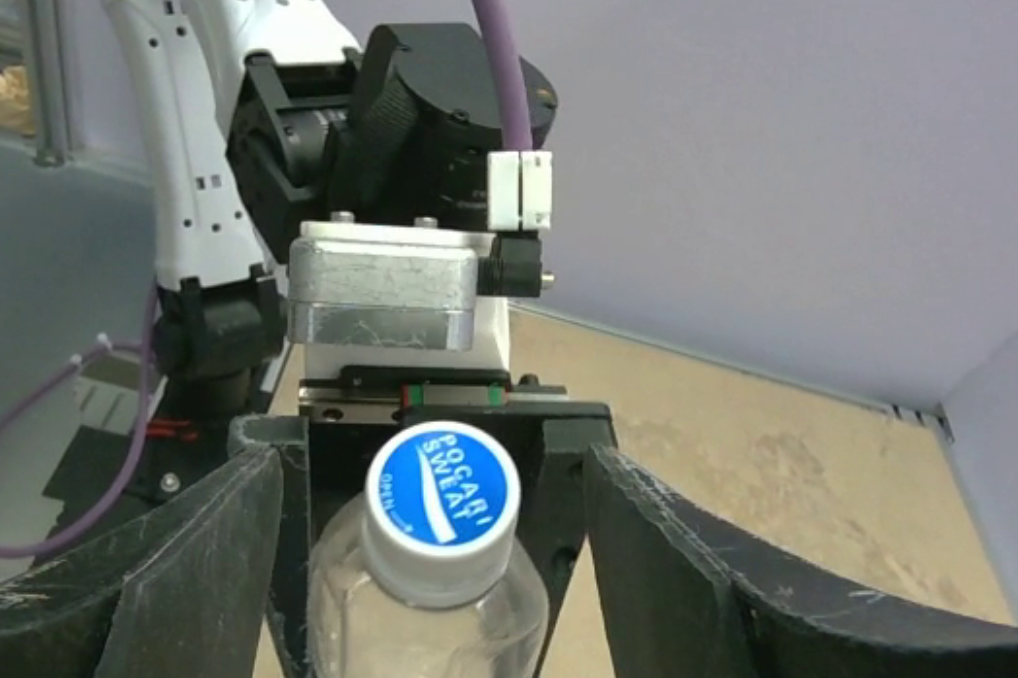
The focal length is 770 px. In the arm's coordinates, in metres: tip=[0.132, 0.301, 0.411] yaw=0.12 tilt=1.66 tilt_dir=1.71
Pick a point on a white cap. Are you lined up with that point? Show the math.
White cap: pixel (443, 480)
Going straight down, the gripper lands at: (431, 463)
Gap right in the image ~ 0.001 m
Gap up in the image ~ -0.006 m
Image right, in the arm's axes = (cos(yaw), sin(yaw)) = (cos(0.12), sin(0.12)) = (0.993, 0.120)
Image up, in the arm's axes = (-sin(yaw), cos(yaw)) = (-0.120, 0.993)
Move = gap right * image right + gap up * image up = 0.001 * (0.993, 0.120) + (-0.006) * (-0.120, 0.993) = (0.002, -0.006) m
New position = tip + move = (0.132, 0.301) + (0.002, -0.006) = (0.134, 0.295) m
Length of the move = sqrt(0.002**2 + (-0.006)**2) = 0.006 m
Lined up (within 0.02 m)? 0.006 < 0.02, so yes
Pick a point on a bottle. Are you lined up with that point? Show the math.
Bottle: pixel (430, 601)
Going straight down, the gripper lands at: (431, 463)
Gap right in the image ~ 0.004 m
Gap up in the image ~ -0.021 m
Image right, in the arm's axes = (cos(yaw), sin(yaw)) = (cos(0.12), sin(0.12)) = (0.993, 0.120)
Image up, in the arm's axes = (-sin(yaw), cos(yaw)) = (-0.120, 0.993)
Move = gap right * image right + gap up * image up = 0.004 * (0.993, 0.120) + (-0.021) * (-0.120, 0.993) = (0.006, -0.020) m
New position = tip + move = (0.132, 0.301) + (0.006, -0.020) = (0.138, 0.281) m
Length of the move = sqrt(0.006**2 + (-0.020)**2) = 0.021 m
Lined up (within 0.02 m)? 0.021 >= 0.02, so no
